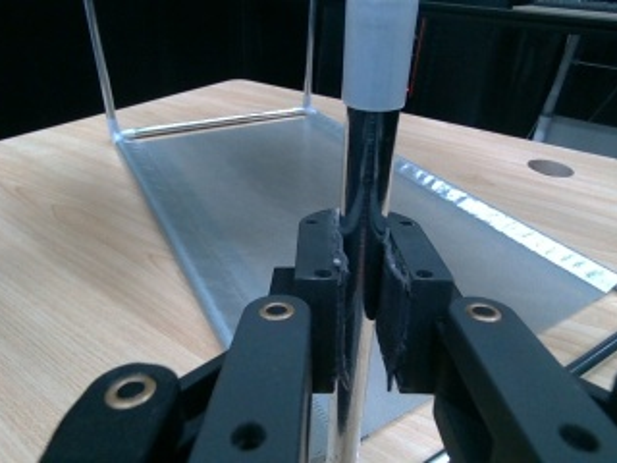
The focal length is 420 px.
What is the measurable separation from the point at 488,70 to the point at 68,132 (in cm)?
147.5

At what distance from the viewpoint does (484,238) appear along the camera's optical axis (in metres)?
0.34

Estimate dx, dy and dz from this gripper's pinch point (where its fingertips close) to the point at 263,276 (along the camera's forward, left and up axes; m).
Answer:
(0.183, 0.043, -0.025)

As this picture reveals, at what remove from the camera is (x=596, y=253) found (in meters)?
0.33

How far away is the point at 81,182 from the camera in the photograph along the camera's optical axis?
0.41 metres

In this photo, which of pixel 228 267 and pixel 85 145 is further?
pixel 85 145

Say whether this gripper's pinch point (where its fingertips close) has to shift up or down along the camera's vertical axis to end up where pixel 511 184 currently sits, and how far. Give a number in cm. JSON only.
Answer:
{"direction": "up", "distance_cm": 5.6}

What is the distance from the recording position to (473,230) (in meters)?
0.35

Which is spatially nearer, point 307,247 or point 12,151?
point 307,247

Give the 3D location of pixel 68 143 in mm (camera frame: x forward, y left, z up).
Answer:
(492, 279, 102)

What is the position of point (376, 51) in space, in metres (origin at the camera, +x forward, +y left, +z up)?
(0.075, -0.012, 0.033)

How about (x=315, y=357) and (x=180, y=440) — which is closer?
(x=180, y=440)

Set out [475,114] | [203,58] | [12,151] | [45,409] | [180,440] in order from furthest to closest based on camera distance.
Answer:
[475,114] → [203,58] → [12,151] → [45,409] → [180,440]

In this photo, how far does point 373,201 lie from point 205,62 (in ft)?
5.12

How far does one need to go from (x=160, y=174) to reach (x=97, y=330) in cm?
21.4

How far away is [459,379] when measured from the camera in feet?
0.23

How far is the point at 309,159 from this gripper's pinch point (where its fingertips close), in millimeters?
371

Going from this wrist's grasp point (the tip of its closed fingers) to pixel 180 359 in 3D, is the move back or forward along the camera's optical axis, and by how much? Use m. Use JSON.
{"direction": "forward", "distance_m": 0.120}

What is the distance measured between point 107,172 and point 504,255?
381mm

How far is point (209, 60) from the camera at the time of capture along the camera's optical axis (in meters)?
1.49

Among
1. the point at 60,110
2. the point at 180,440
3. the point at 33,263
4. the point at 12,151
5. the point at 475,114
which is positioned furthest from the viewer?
the point at 475,114

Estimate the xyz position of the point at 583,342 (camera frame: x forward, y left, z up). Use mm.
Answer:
(248, -166, -67)

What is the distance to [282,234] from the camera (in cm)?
33.9

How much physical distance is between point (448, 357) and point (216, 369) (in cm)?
4.0

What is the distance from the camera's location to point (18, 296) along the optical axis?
10.74 inches

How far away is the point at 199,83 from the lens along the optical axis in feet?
4.89

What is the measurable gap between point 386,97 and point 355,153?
13 millimetres
